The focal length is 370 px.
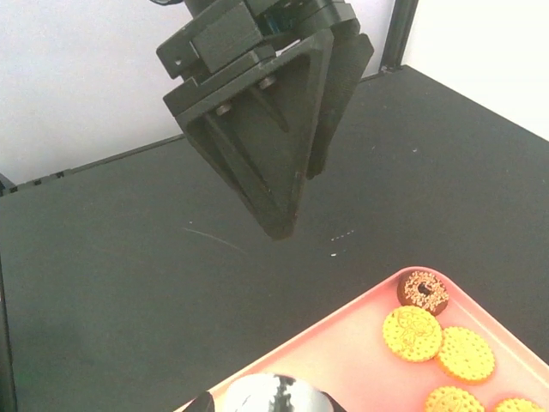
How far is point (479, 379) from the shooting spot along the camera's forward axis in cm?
30.0

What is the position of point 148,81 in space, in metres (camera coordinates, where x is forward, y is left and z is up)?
(0.530, 0.183, 0.181)

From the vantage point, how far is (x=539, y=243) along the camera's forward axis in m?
0.419

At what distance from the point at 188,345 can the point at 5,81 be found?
39.2 centimetres

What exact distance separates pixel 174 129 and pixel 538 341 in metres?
0.540

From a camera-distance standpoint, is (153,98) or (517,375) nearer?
(517,375)

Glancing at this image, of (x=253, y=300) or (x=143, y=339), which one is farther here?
(x=253, y=300)

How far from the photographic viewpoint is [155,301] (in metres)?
0.350

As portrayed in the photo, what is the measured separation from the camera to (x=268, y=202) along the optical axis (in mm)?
166

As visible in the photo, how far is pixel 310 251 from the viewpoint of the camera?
40.0cm

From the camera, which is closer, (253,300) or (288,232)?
(288,232)

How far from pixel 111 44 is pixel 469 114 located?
547 mm

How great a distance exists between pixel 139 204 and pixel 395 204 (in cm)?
30.9

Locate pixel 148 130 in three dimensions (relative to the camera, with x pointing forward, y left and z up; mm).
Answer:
(581, 200, 119)

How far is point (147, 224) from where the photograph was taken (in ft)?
1.372

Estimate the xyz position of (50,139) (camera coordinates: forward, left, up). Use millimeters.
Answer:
(507, 316, 94)

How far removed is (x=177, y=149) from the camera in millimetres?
520

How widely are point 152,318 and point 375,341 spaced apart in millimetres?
202

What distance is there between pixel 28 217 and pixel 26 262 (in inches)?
2.65

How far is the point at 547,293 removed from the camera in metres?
0.373

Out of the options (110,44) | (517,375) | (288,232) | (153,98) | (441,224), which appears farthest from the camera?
(153,98)

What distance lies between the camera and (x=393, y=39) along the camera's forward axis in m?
0.727

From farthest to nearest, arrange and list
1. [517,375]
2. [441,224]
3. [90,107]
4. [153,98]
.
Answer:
[153,98] → [90,107] → [441,224] → [517,375]
